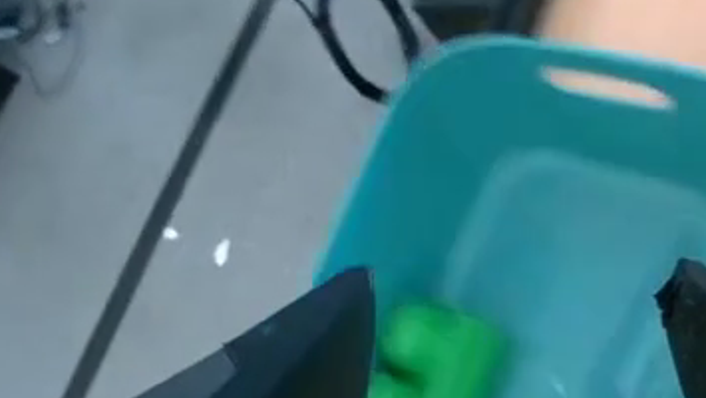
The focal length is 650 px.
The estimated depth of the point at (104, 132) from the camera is 1.8 m.
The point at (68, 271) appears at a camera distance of 1.7 m.
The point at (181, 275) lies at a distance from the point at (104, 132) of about 0.5 m.
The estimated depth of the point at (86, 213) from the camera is 1.7 m.
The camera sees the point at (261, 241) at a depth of 1.4 m.
